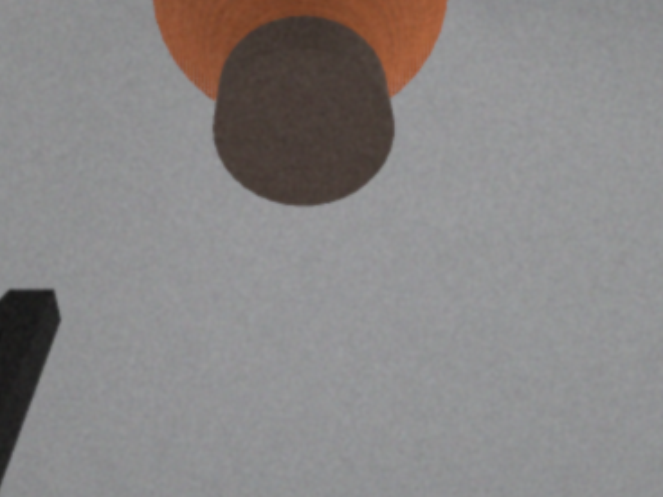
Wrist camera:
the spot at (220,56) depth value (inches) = 6
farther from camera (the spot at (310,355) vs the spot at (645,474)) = spot at (645,474)
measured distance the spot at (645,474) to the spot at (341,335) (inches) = 9
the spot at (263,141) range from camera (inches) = 5
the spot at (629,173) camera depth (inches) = 15
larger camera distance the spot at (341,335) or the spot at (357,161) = spot at (341,335)
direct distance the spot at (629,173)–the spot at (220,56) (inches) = 10
